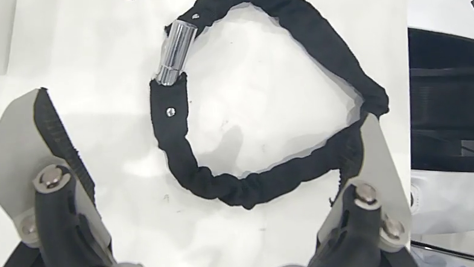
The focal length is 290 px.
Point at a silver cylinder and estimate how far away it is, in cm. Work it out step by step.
Pixel: (181, 34)
Endpoints: (161, 85), (186, 22)
Size in the image = sqrt((186 - 161)^2 + (85 - 22)^2) = 68 px
Actual size ≈ 5.0 cm
Distance from the camera = focal length * actual size / size in the image = 290 * 5.0 / 68 = 21.3 cm
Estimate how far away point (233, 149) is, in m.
0.248
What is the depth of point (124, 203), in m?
0.224
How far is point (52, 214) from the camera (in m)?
0.072
